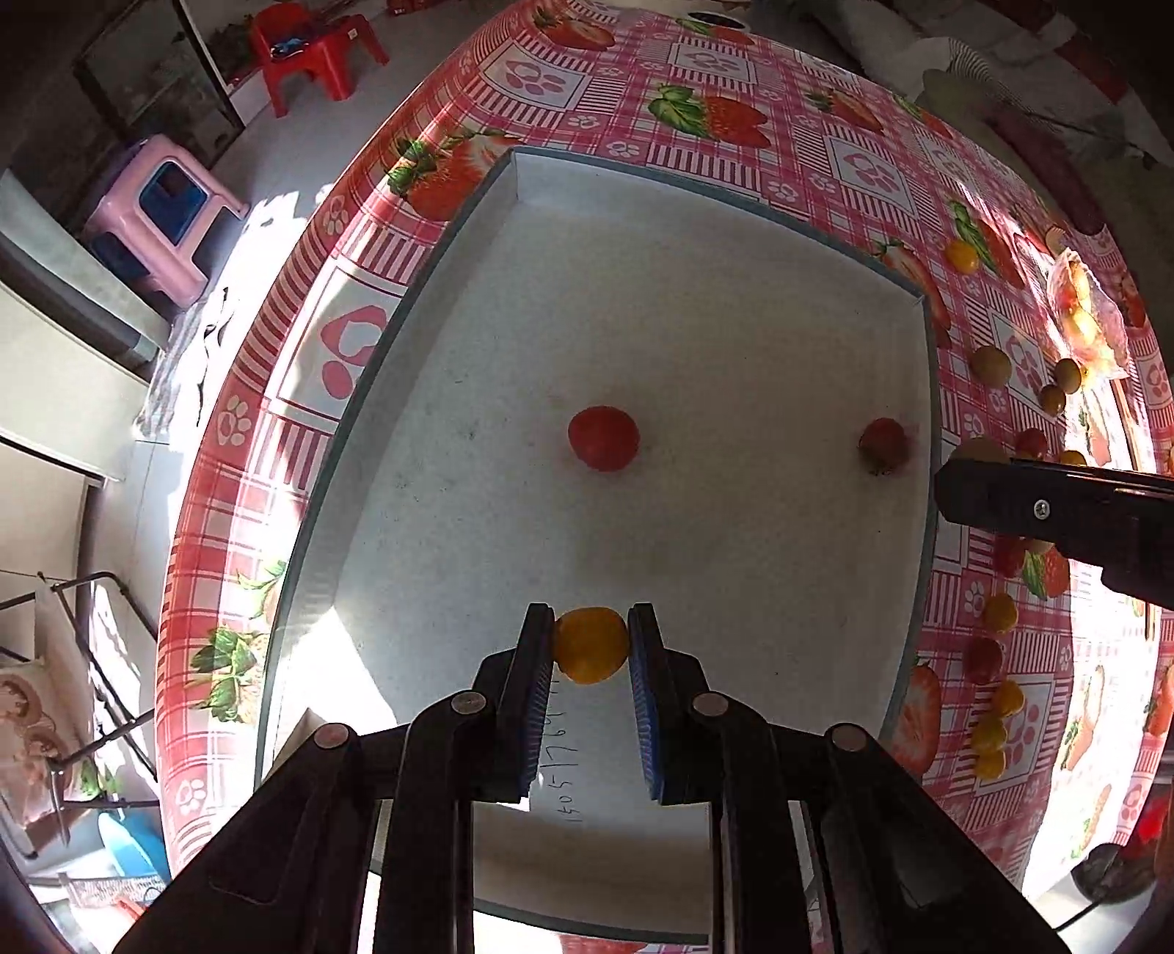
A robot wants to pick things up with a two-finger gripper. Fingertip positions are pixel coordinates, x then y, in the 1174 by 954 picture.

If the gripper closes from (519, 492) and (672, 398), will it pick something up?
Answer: Yes

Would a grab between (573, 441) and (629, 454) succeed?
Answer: No

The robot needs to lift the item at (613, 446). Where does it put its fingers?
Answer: [[536, 434], [666, 462]]

